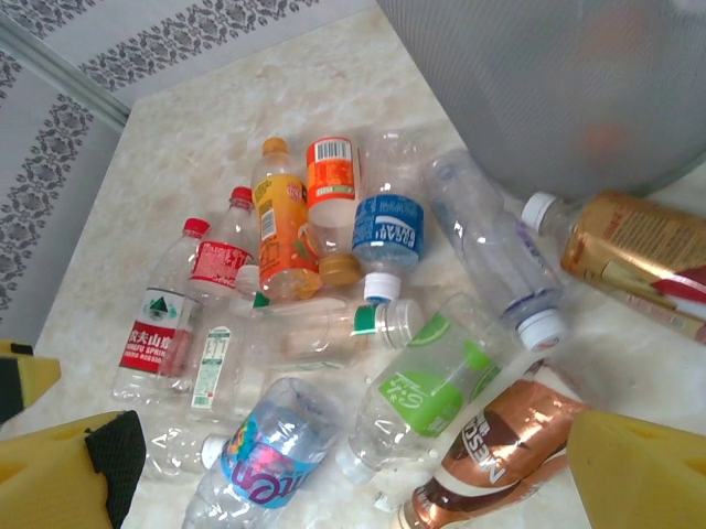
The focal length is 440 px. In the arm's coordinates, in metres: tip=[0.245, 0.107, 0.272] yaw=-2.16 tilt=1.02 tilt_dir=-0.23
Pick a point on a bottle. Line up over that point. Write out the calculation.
Bottle: pixel (288, 434)
Spot straight below the gripper: (527, 467)
Gap right in the picture ≈ -0.169 m
Gap up in the picture ≈ 0.028 m
Picture right, in the arm's axes = (cos(yaw), sin(yaw)) = (cos(-2.16), sin(-2.16)) = (-0.556, -0.831)
Picture up, in the arm's axes = (-sin(yaw), cos(yaw)) = (0.831, -0.556)
Move = gap right × picture right + gap up × picture up = -0.169 × (-0.556, -0.831) + 0.028 × (0.831, -0.556) = (0.117, 0.125) m
New position = tip + move = (0.245, 0.107) + (0.117, 0.125) = (0.362, 0.232) m
Length of the move = √(0.117² + 0.125²) = 0.171 m
Already lined up (within 0.02 m)? 0.171 ≥ 0.02, so no
